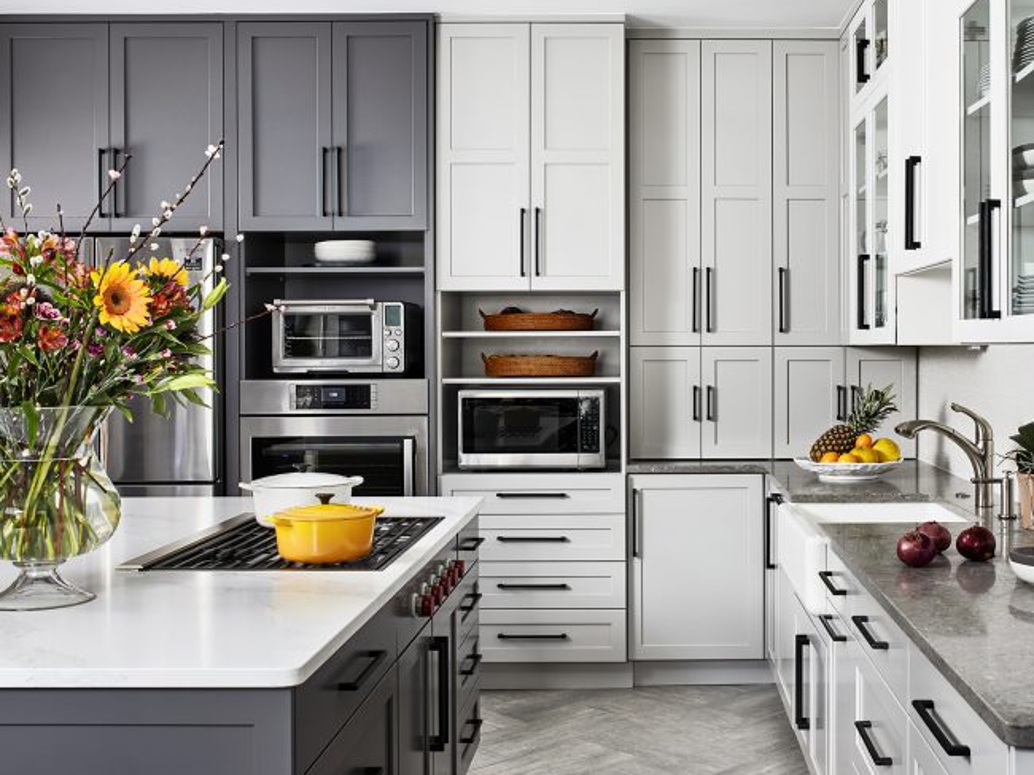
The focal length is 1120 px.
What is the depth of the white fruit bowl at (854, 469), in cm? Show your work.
Opposite edges: (793, 462), (899, 465)
Physical size ≈ 36.3 cm
Apparent size = sqrt((899 - 793)^2 + (465 - 462)^2) = 106 px
Depth = focal length * physical size / apparent size = 1120 * 36.3 / 106 = 383.5 cm
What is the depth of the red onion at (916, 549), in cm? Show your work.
Opposite edges: (895, 553), (938, 553)
Physical size ≈ 8.7 cm
Apparent size = 938 - 895 = 43 px
Depth = focal length * physical size / apparent size = 1120 * 8.7 / 43 = 226.6 cm
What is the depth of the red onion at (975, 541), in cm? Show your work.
Opposite edges: (954, 543), (996, 543)
Physical size ≈ 8.7 cm
Apparent size = 996 - 954 = 42 px
Depth = focal length * physical size / apparent size = 1120 * 8.7 / 42 = 232.0 cm
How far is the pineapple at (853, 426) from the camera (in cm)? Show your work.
Opposite edges: (809, 451), (900, 451)
Physical size ≈ 34.2 cm
Apparent size = 900 - 809 = 91 px
Depth = focal length * physical size / apparent size = 1120 * 34.2 / 91 = 420.9 cm
